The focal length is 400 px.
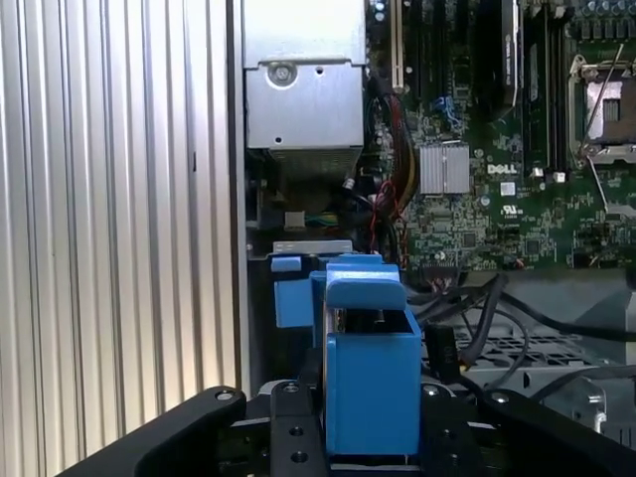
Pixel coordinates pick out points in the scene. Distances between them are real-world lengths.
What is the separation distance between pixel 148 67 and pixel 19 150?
0.471ft

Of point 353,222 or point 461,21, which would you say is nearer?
point 353,222

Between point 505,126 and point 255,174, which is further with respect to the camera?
point 505,126

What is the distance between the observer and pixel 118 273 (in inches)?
14.32

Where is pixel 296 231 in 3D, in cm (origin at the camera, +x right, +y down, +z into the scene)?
(-1.4, -0.9, 26.8)

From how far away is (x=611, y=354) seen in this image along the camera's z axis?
0.943 feet

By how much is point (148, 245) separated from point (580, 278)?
1.336 feet

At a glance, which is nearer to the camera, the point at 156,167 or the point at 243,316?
the point at 243,316

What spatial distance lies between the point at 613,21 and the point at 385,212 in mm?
285

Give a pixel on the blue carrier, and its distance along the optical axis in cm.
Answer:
[374,377], 10.2 cm

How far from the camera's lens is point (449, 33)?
35.1 centimetres

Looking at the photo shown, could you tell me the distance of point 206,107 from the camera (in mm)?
368

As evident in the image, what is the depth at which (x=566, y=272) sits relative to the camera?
0.369 m

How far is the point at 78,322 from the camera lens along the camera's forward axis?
36.4 centimetres

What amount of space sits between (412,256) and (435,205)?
5.1 centimetres

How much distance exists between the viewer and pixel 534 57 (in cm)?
33.6

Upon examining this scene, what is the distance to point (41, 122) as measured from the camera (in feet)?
1.191

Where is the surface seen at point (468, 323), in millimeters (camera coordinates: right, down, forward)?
(136, 72, 354)
